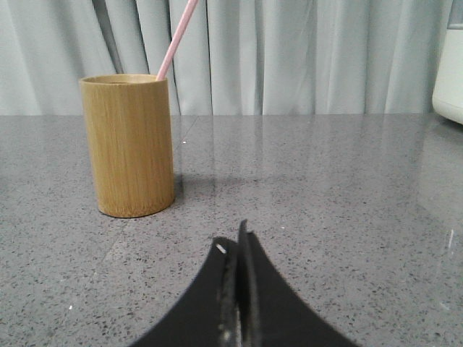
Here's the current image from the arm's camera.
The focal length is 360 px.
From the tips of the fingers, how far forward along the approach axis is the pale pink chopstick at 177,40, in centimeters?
25.1 centimeters
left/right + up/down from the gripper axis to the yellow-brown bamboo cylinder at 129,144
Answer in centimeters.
left by 9.6 centimeters, then down by 2.6 centimeters
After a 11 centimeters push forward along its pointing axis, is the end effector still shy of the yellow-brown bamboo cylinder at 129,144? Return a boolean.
true
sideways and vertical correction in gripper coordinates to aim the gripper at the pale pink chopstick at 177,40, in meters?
left by 0.053 meters, then up by 0.063 meters
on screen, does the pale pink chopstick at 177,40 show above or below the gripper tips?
above
